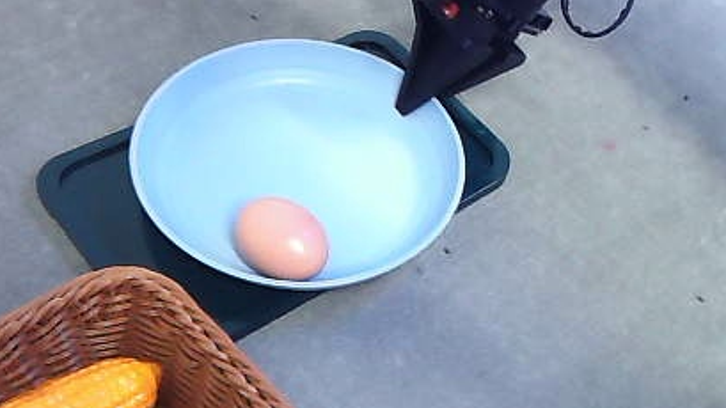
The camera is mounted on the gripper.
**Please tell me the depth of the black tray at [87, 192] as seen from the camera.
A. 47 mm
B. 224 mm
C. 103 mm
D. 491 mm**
D. 491 mm

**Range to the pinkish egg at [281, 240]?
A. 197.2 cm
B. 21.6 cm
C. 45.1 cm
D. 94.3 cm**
C. 45.1 cm

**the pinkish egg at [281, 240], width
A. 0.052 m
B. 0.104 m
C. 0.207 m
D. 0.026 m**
A. 0.052 m

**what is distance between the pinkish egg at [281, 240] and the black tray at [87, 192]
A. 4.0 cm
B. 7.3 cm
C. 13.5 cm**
C. 13.5 cm

